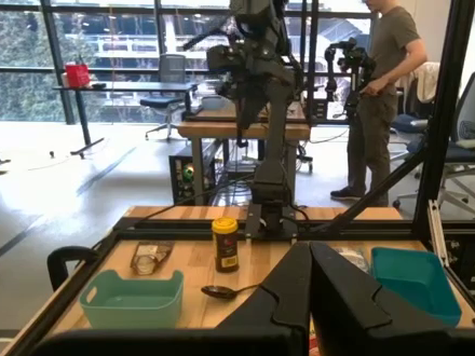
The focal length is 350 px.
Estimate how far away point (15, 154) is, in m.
3.855
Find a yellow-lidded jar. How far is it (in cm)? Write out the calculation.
Position in the image: (225, 226)
Opposite edges: (225, 217), (225, 272)
Size in the image = 272 - 217 = 55 px
Actual size ≈ 11.4 cm
Distance from the camera = focal length · actual size / size in the image = 350 · 11.4 / 55 = 72.5 cm
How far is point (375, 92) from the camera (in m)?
1.913
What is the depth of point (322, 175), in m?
3.477
